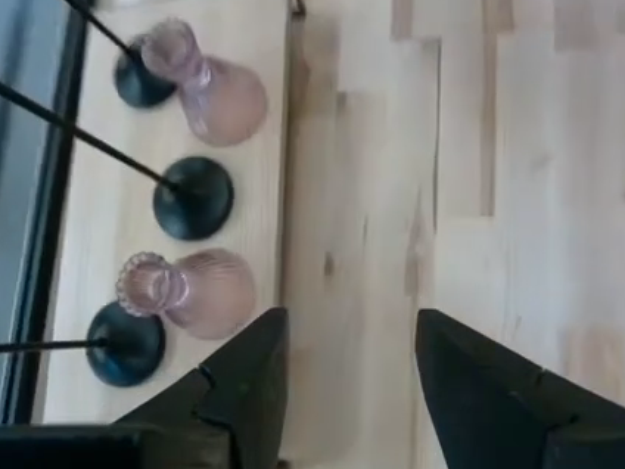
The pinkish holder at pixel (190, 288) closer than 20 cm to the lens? no
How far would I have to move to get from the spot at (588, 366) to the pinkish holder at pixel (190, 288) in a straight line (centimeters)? Looks like 28.2 cm.
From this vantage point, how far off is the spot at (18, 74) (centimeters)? It's roughly 160.9 cm from the lens.
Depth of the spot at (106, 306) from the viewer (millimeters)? Roughly 377 mm from the viewpoint.
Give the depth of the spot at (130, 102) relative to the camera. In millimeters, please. About 410 mm.
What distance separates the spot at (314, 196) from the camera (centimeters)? Close to 40.7 cm.
